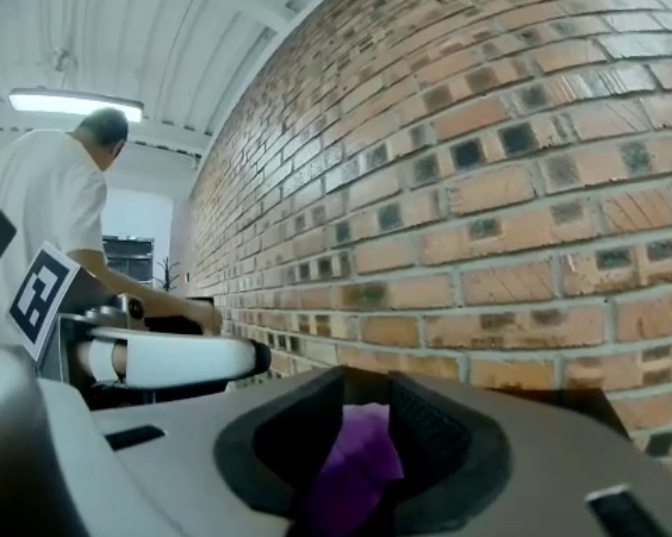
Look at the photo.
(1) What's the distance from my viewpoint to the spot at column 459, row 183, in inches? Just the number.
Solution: 9.8
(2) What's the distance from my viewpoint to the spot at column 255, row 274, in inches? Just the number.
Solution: 27.7
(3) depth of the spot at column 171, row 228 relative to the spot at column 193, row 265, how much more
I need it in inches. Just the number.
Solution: 53.8
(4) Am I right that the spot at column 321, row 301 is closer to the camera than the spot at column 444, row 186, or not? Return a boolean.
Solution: false
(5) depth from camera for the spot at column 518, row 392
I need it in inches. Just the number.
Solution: 7.1
